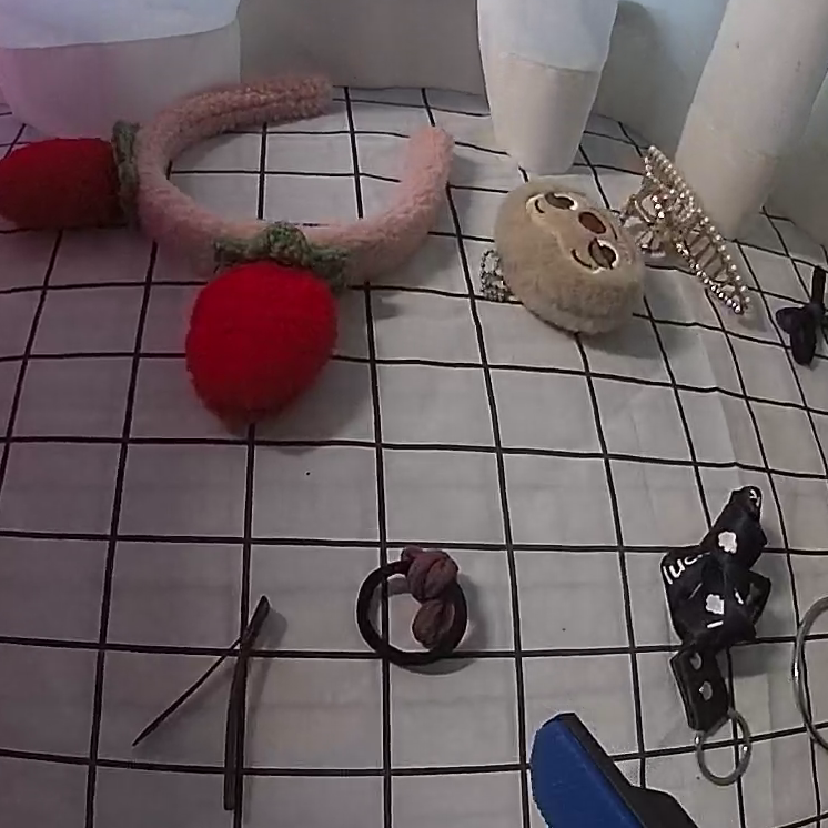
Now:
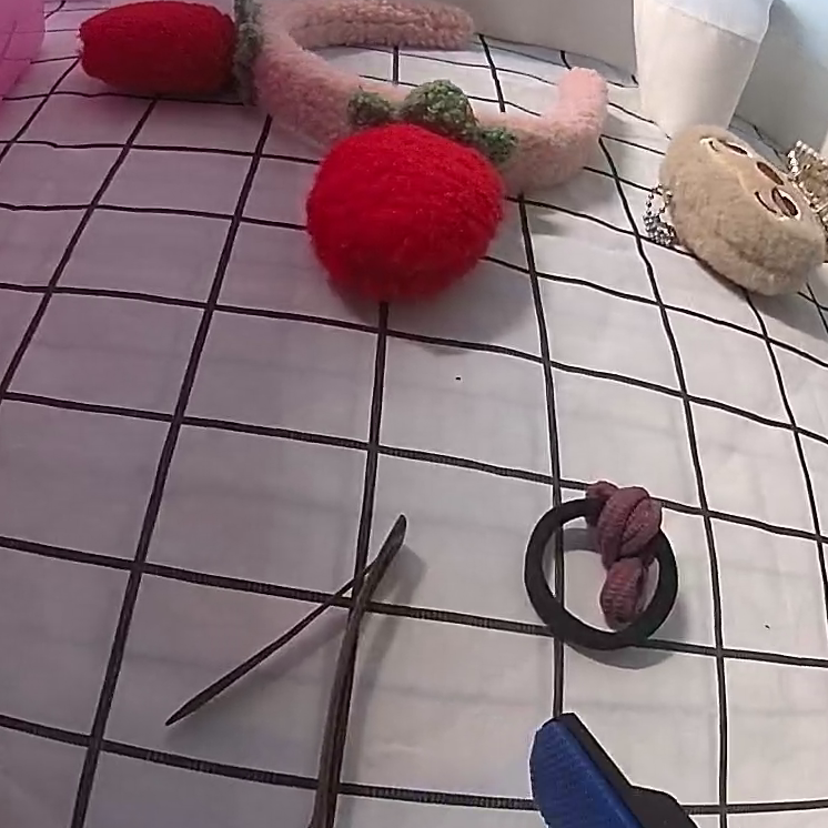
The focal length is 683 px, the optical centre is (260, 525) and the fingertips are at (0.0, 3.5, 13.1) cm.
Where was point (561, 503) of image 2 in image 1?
[384, 564]
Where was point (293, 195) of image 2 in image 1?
[178, 325]
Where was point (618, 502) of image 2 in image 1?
[420, 563]
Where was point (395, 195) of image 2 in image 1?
[247, 340]
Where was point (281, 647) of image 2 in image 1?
[198, 687]
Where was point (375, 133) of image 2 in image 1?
[231, 277]
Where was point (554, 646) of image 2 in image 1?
[382, 665]
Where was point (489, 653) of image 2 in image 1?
[336, 675]
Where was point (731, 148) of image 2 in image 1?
[557, 202]
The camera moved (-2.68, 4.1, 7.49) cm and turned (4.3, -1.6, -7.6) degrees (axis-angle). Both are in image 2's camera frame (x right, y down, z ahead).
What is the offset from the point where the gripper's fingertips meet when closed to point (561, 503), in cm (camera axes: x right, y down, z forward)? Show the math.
Match in image 1: (384, 564)
Lens distortion: too large to triangulate
Depth by eye ≈ 15.6 cm
Right of the camera ≈ 7.4 cm
Down from the camera ≈ -0.5 cm
Offset = (right, down, depth) - fingertips = (7.4, -0.5, 15.6) - (0.0, 3.5, 13.1) = (7.4, -4.0, 2.5) cm
Between the fingers? no
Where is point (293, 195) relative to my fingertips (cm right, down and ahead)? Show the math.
Match in image 1: (178, 325)
Lens distortion: too large to triangulate
Depth by eye ≈ 20.3 cm
Right of the camera ≈ 1.1 cm
Down from the camera ≈ -10.7 cm
Offset = (right, down, depth) - fingertips = (1.1, -10.7, 20.3) - (0.0, 3.5, 13.1) = (1.1, -14.2, 7.2) cm
Between the fingers? no
